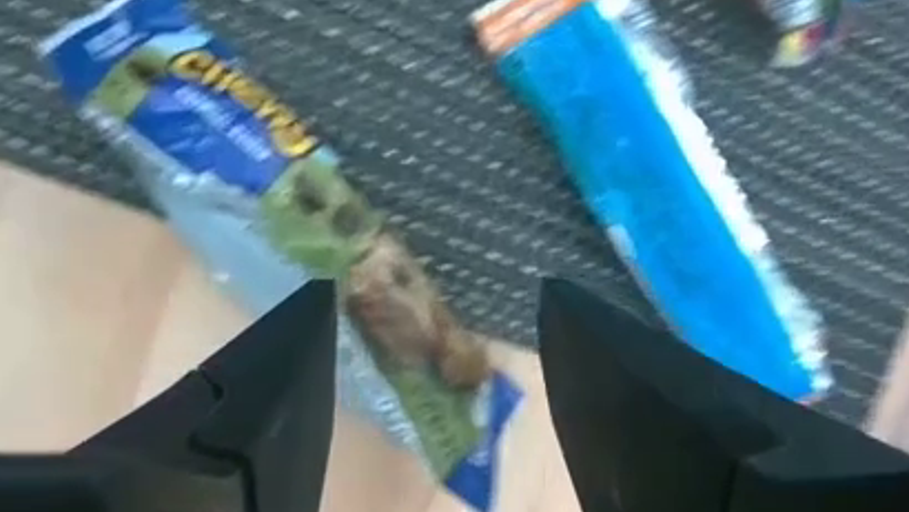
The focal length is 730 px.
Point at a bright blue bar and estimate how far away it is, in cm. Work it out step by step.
Location: (668, 180)
Edge pixels: (618, 253), (734, 179)
Apparent span = sqrt((734 - 618)^2 + (253 - 179)^2) = 138 px
Real span ≈ 3.1 cm
Distance = focal length * real span / apparent span = 730 * 3.1 / 138 = 16.4 cm
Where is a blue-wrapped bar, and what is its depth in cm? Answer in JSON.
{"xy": [280, 260], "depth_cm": 15.0}
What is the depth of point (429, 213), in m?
0.181
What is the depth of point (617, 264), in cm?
19.1
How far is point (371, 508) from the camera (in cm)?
18.6
